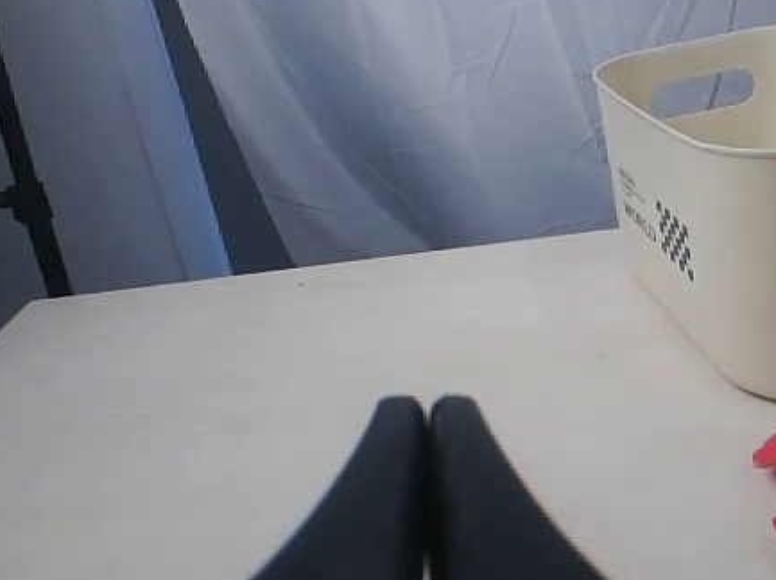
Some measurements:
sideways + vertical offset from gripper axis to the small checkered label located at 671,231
Go 13.6 centimetres right and 10.3 centimetres down.
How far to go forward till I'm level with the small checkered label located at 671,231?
35.4 centimetres in the pointing direction.
